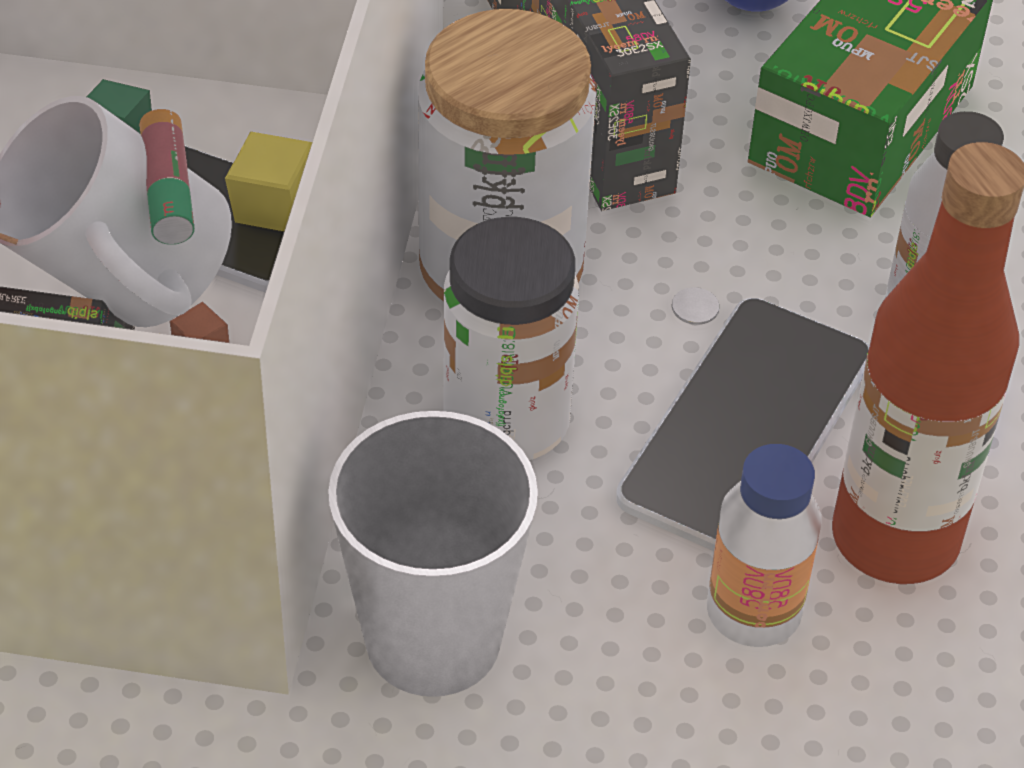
- depth reading for the coin @ (695, 306): 115.2 centimeters
- the spot at pixel (557, 595) camera depth: 103.7 centimeters
- estimated depth of the box @ (863, 93): 116.0 centimeters
- deeper of the spot at pixel (733, 114) and the jar @ (512, 330): the spot at pixel (733, 114)
- distance from camera to the phone @ (739, 412): 109.9 centimeters
